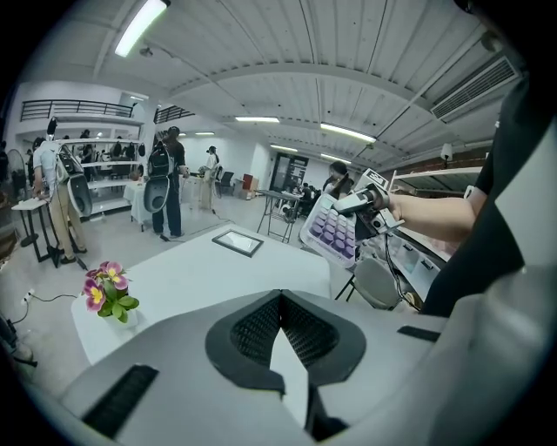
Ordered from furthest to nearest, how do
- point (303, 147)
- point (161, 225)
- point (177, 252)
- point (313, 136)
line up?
point (303, 147) → point (313, 136) → point (161, 225) → point (177, 252)

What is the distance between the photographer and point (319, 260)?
2.151 feet

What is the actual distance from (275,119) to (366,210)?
341.0cm

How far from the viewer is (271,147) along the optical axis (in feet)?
14.999

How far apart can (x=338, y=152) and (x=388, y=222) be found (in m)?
5.320

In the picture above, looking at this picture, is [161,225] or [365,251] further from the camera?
[365,251]

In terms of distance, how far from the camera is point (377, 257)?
1.797 meters

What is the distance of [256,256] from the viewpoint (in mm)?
552

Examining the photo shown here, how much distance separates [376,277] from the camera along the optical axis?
0.813 metres

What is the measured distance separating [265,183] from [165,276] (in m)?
4.943

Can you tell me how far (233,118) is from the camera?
3.525m

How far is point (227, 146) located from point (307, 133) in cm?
303.6

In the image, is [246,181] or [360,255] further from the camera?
[246,181]

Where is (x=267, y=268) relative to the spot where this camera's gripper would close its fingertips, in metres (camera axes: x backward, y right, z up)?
(-0.391, -0.051, -0.118)

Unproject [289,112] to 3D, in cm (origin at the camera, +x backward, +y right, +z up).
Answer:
(-277.4, 28.2, 290.5)

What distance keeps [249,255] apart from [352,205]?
1.420 feet

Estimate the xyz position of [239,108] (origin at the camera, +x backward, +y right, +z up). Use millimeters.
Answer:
(-2905, -1091, 3302)

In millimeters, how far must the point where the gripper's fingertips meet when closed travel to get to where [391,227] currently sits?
274

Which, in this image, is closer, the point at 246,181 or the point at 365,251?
the point at 365,251

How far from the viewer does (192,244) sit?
1.633 ft

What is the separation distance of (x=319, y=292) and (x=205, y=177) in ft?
11.271

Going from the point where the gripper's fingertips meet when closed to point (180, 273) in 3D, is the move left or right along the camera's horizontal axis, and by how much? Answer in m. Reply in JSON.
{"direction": "left", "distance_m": 0.318}

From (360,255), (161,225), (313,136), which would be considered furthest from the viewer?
(313,136)

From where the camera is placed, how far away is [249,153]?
14.980ft

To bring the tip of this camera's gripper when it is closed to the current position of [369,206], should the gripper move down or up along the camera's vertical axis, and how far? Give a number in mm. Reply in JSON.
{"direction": "up", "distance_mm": 98}

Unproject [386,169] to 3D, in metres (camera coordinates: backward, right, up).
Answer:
(-3.373, 3.531, 1.821)

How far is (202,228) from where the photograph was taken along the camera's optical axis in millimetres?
2201
